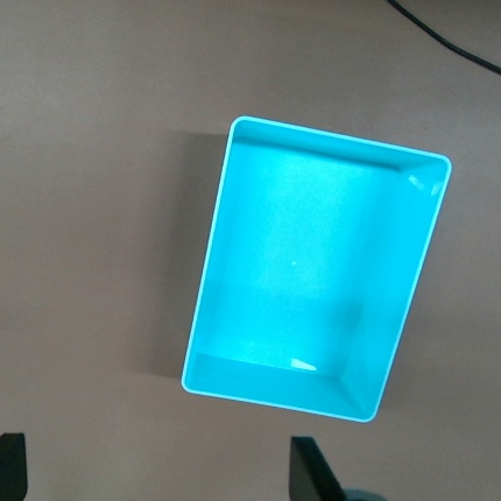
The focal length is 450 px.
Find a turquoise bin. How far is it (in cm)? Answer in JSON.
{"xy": [324, 220], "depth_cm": 59.0}
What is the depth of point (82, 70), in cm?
55.5
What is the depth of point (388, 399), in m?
0.648
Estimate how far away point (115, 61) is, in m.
0.552
